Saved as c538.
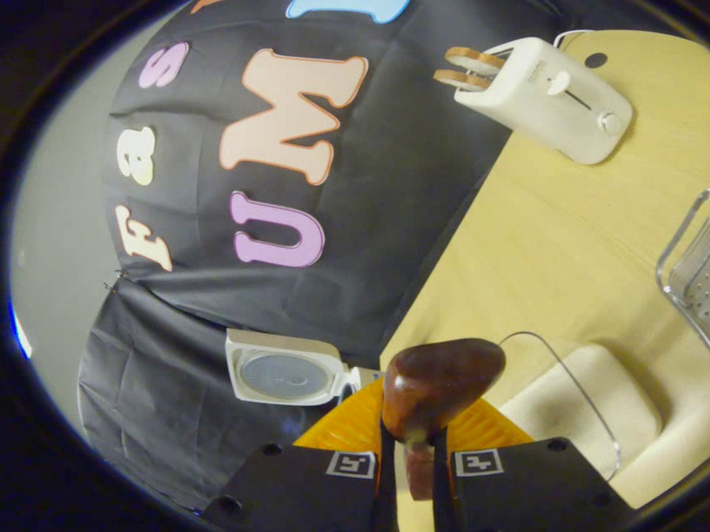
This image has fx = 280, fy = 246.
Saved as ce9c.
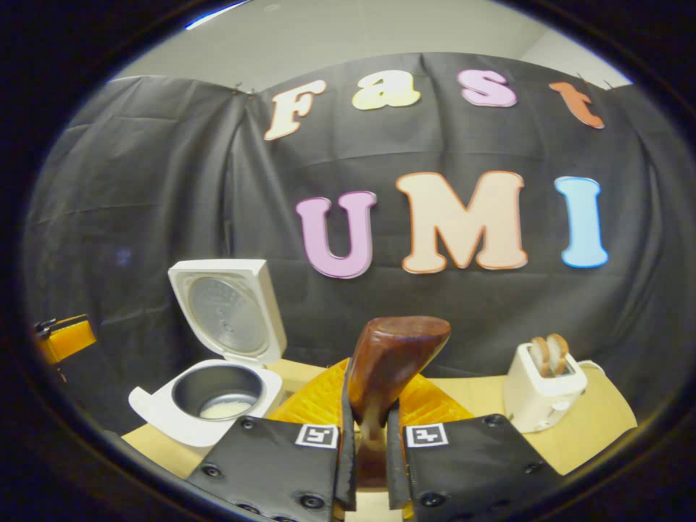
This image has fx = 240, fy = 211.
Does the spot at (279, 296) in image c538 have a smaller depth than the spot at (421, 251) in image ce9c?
No.

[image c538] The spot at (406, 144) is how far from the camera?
About 527 millimeters.

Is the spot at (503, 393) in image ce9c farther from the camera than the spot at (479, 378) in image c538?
Yes.

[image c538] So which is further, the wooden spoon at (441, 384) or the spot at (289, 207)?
The spot at (289, 207).

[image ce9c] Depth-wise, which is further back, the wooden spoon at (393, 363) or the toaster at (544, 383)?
The toaster.

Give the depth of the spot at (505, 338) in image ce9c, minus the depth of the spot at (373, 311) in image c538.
-322 millimeters.

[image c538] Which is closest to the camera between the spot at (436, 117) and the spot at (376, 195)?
The spot at (436, 117).

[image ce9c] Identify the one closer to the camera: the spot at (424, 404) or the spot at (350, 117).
The spot at (424, 404).

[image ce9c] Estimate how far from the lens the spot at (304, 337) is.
About 768 millimeters.

